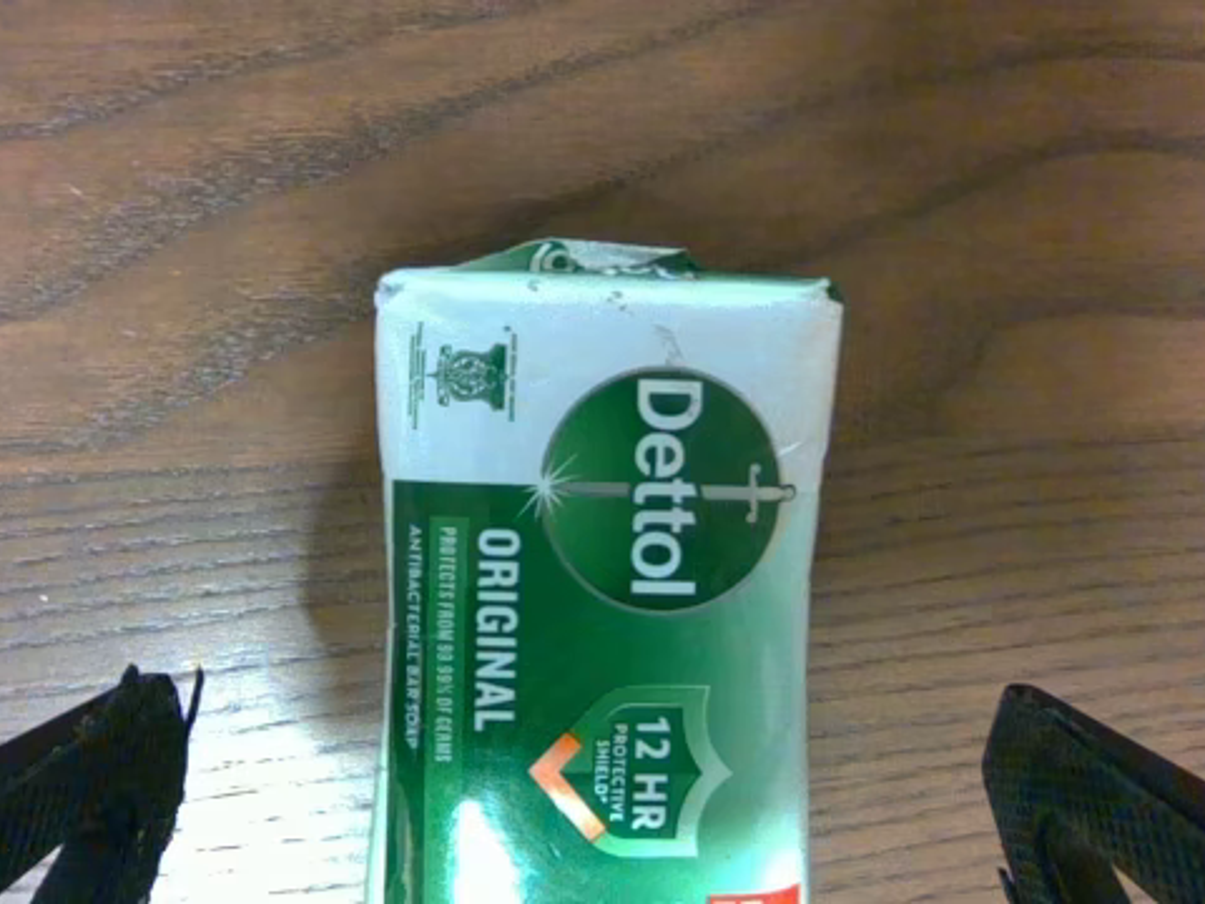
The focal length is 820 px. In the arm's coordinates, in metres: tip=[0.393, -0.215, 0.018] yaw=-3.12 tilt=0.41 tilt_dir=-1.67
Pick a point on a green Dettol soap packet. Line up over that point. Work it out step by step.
Green Dettol soap packet: pixel (608, 377)
Spot straight below the gripper: (580, 747)
Error right in the image ≈ 0.003 m
Error up in the image ≈ 0.043 m
Image right, in the arm's axes = (cos(yaw), sin(yaw)) = (cos(-3.12), sin(-3.12)) = (-1.000, -0.022)
Image up, in the arm's axes = (-sin(yaw), cos(yaw)) = (0.022, -1.000)
Move = error right × image right + error up × image up = 0.003 × (-1.000, -0.022) + 0.043 × (0.022, -1.000) = (-0.002, -0.043) m
Goal = tip + move = (0.393, -0.215) + (-0.002, -0.043) = (0.391, -0.258) m
Length of the move = √((-0.002)² + (-0.043)²) = 0.043 m
Lined up before the move (within 0.02 m)? 0.043 ≥ 0.02, so no
